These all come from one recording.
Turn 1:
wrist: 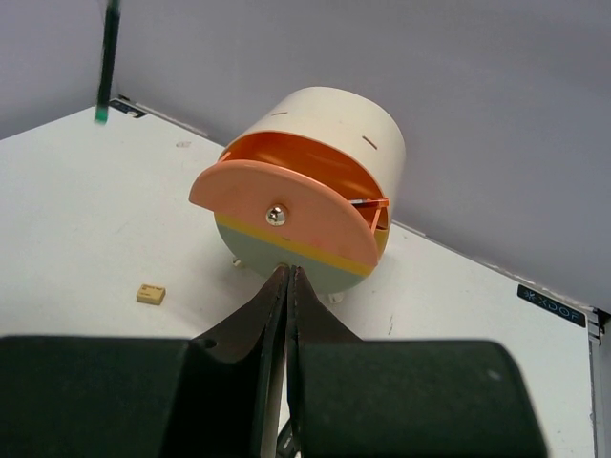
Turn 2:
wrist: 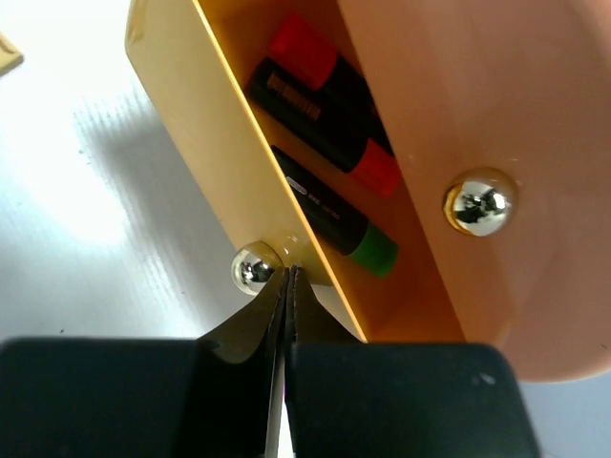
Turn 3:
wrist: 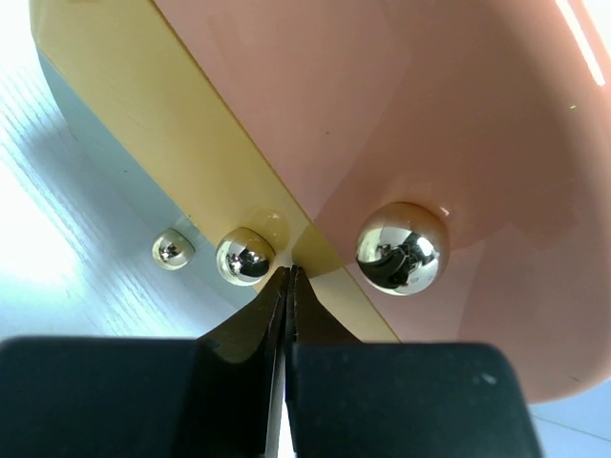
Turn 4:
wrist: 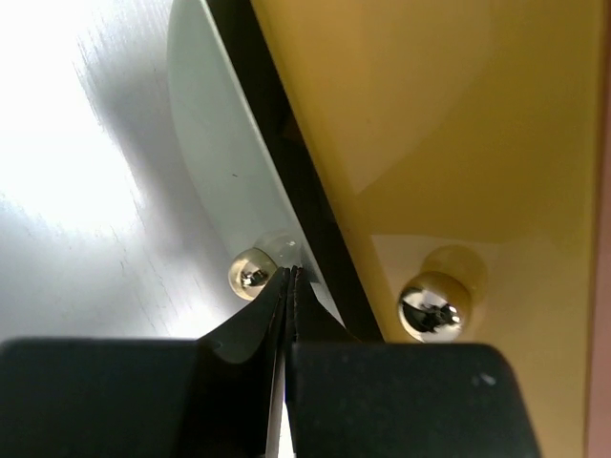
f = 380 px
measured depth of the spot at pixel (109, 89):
167 mm
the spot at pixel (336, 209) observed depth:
132 mm
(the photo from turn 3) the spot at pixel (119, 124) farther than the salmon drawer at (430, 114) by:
66 mm
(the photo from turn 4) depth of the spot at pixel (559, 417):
116 mm
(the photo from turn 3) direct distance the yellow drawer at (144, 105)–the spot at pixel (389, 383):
130 mm
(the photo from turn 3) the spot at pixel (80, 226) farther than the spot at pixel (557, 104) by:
162 mm
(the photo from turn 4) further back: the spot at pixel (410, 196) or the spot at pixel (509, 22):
The spot at pixel (410, 196)
